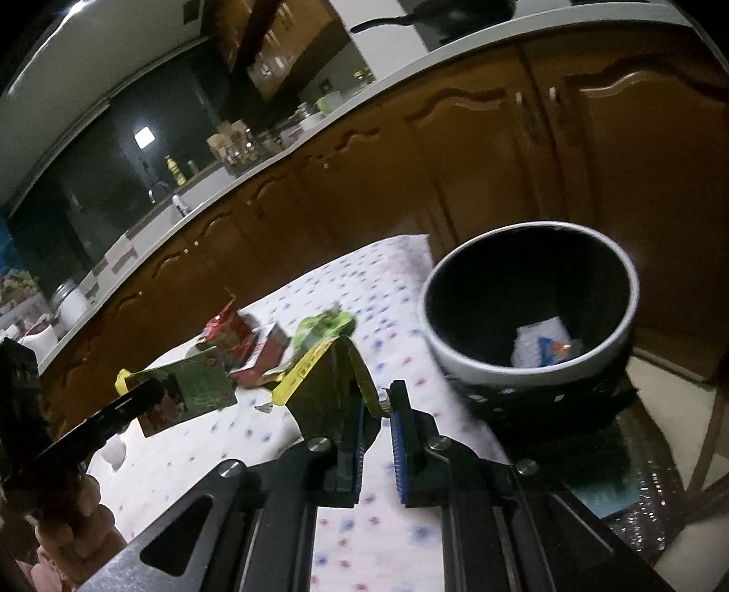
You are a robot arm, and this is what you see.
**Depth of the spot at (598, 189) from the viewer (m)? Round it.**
About 0.39 m

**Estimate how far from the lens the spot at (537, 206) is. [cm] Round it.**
About 54 cm

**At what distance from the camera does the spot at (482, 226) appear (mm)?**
About 739 mm

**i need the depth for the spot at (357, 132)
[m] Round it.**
About 0.88 m

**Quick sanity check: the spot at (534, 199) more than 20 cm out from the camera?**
Yes

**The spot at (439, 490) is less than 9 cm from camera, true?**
Yes

